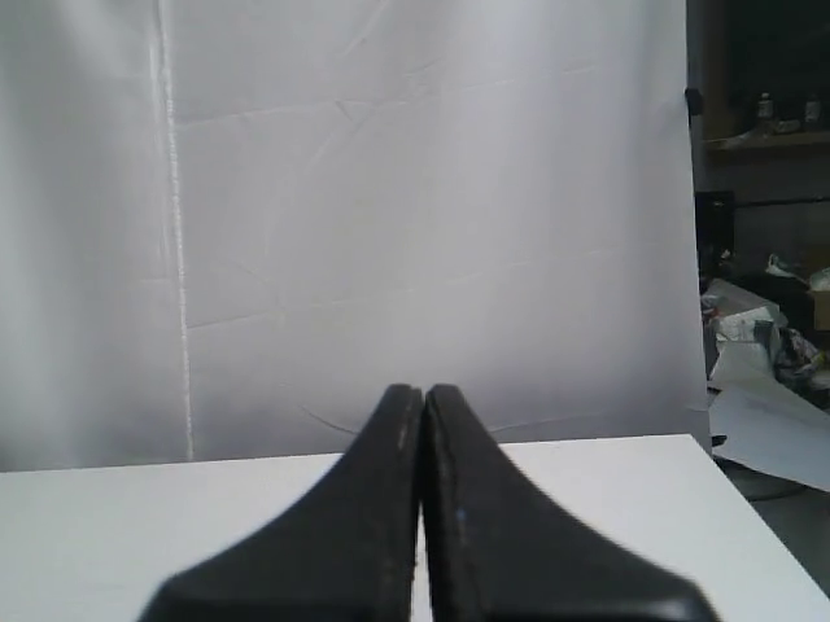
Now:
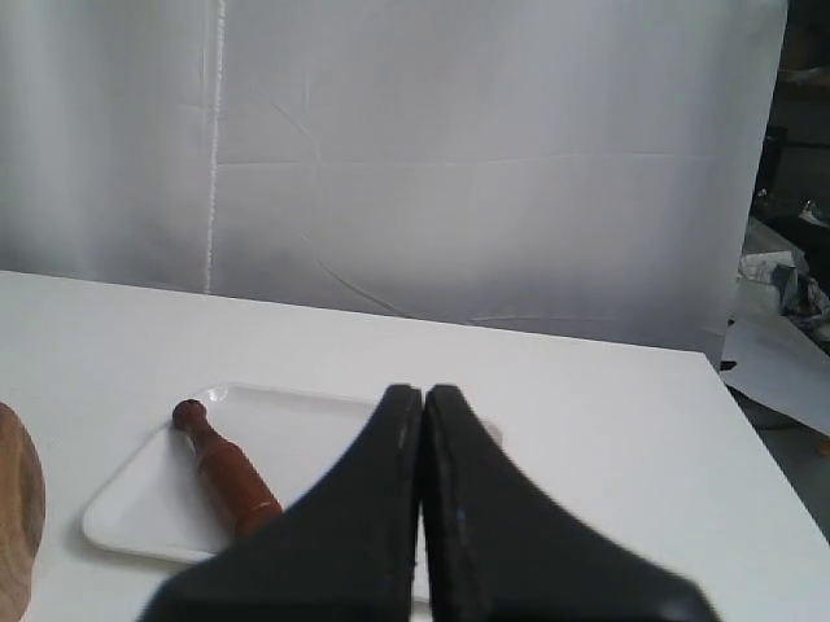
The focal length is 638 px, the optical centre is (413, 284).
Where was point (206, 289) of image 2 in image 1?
[189, 457]
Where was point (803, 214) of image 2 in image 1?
[769, 268]
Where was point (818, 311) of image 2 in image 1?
[808, 360]
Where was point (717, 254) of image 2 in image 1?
[679, 334]
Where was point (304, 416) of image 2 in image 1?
hidden
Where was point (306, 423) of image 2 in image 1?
hidden
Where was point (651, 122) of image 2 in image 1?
[587, 223]
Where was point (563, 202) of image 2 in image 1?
[523, 309]
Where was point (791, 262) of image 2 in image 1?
[769, 317]
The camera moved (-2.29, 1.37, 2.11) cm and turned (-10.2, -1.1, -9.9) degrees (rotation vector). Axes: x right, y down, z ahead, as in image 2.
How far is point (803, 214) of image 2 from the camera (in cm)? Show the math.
In image 1: (769, 268)
Lens distortion: small
With the camera's turn undone = (769, 268) rotated by (10.2, 1.1, 9.9) degrees = (797, 217)
Shift in x = 797 - 803 = -6 px, too small to triangulate
Depth by eye ≈ 404.1 cm
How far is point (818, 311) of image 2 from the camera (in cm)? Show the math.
In image 1: (808, 360)
Lens distortion: small
With the camera's turn undone = (808, 360) rotated by (10.2, 1.1, 9.9) degrees = (810, 314)
Shift in x = 810 - 818 = -8 px, too small to triangulate
Depth by eye ≈ 307.8 cm
